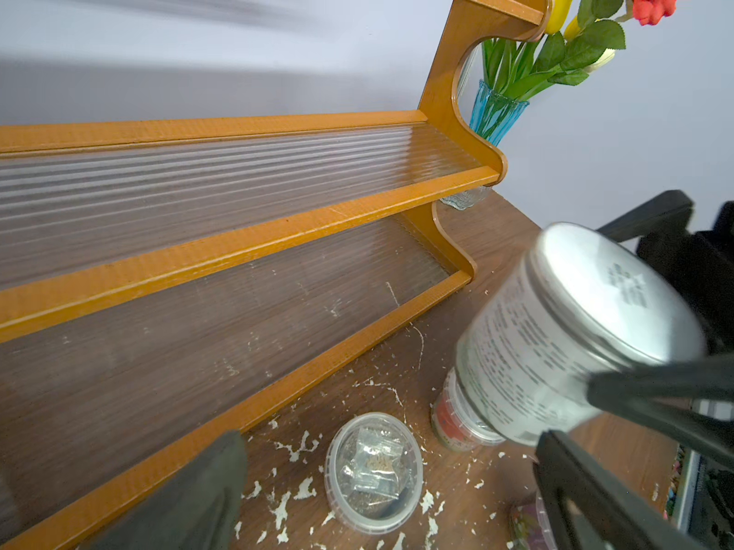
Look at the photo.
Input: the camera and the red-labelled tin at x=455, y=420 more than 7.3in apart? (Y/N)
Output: Y.
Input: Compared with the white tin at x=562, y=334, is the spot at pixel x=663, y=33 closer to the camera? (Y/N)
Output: N.
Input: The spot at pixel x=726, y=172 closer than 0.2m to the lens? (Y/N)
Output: N.
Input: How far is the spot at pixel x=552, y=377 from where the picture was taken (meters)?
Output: 0.140m.
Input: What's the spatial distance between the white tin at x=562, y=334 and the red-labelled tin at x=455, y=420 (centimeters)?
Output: 16.3cm.
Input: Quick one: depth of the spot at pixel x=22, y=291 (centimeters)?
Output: 14.2cm.
